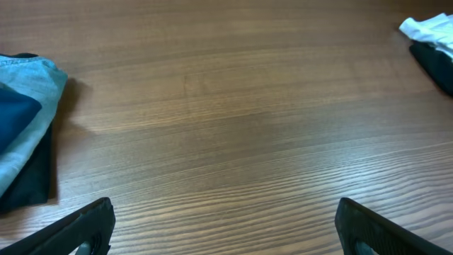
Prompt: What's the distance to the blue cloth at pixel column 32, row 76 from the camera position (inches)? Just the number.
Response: 12.9

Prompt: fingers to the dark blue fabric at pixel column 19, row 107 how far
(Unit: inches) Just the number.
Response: 12.7

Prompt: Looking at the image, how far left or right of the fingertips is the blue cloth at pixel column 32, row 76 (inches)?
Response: left by 11.1

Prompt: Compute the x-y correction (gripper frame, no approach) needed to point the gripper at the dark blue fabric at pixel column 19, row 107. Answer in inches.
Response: left by 10.1; down by 1.1

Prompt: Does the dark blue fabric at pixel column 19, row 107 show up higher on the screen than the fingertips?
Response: yes

